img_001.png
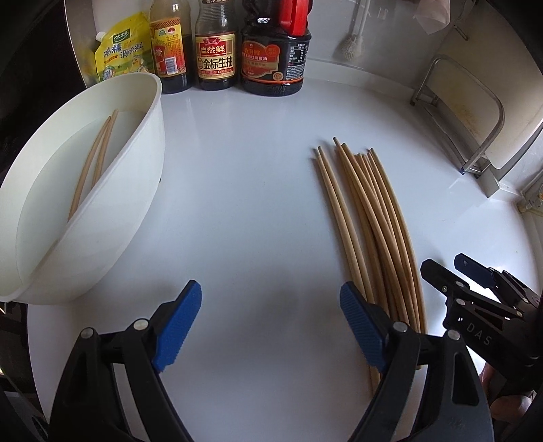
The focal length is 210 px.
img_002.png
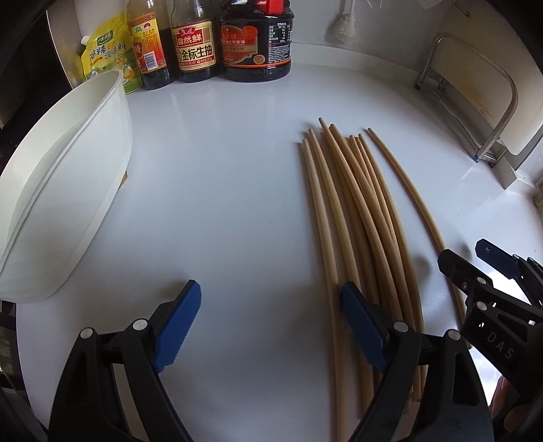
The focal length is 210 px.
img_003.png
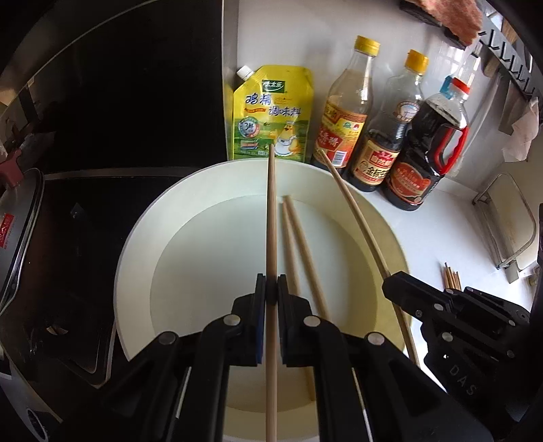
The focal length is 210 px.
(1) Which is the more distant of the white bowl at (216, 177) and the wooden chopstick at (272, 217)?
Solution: white bowl
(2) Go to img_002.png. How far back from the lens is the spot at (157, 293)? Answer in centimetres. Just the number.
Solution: 11.6
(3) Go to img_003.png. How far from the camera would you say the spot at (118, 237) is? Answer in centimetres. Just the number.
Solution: 25.3
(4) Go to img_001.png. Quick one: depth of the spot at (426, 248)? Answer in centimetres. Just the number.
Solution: 17.6
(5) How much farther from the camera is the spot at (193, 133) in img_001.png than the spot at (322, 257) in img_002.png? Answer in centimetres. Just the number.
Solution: 8.8
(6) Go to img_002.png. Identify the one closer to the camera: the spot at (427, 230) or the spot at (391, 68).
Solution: spot at (427, 230)
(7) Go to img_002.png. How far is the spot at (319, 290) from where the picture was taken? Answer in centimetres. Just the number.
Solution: 12.1
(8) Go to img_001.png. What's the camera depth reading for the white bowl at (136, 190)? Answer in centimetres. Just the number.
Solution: 12.4
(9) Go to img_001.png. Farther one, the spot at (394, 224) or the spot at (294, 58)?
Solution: spot at (294, 58)
